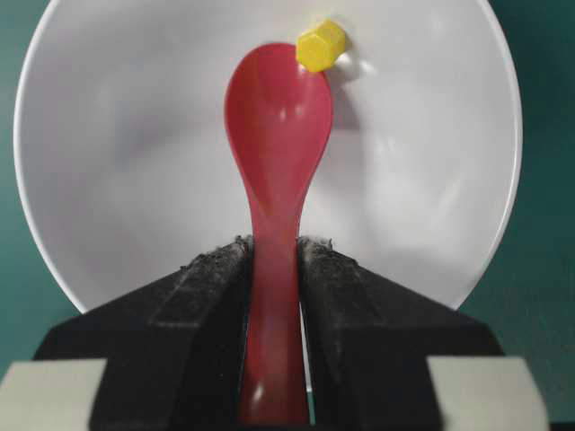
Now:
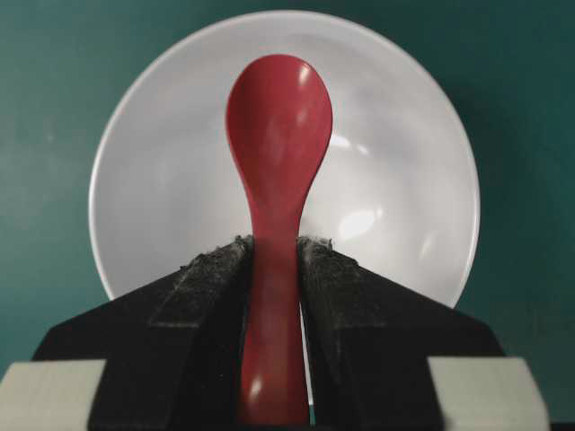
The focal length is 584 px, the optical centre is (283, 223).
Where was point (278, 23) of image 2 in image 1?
out of view
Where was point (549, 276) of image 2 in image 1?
out of view
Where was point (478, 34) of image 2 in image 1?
out of view
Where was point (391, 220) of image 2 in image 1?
[404, 144]
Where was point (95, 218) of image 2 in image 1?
[24, 150]
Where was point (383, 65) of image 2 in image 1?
out of view
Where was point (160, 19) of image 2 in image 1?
out of view
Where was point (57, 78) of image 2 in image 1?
out of view
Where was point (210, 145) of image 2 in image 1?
[175, 50]
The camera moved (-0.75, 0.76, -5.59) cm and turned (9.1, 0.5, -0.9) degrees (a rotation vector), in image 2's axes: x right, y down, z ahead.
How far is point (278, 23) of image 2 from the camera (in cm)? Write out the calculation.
In image 1: out of view, so can't triangulate
Depth by eye ≈ 26.7 cm
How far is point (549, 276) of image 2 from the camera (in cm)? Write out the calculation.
In image 1: out of view, so can't triangulate
Depth by eye ≈ 29.9 cm
